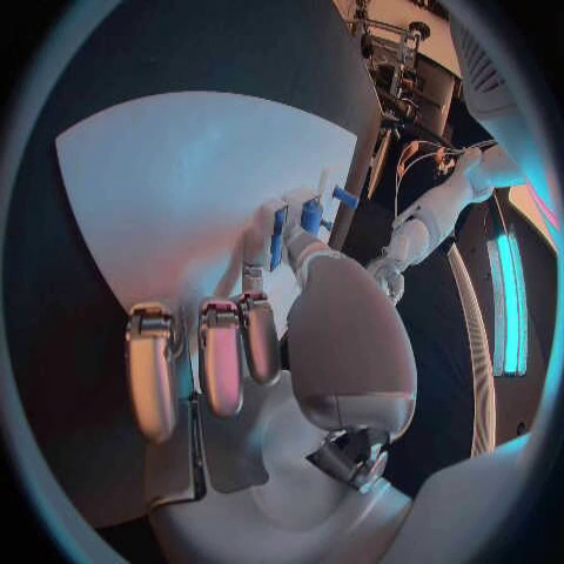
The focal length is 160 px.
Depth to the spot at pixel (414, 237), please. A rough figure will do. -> Close to 12 inches.
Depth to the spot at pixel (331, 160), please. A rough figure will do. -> Close to 8 inches.
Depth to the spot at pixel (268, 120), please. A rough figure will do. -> Close to 4 inches.
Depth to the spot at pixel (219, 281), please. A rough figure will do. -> Close to 5 inches.
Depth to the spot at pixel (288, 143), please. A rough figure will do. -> Close to 5 inches.
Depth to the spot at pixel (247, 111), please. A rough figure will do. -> Close to 3 inches.
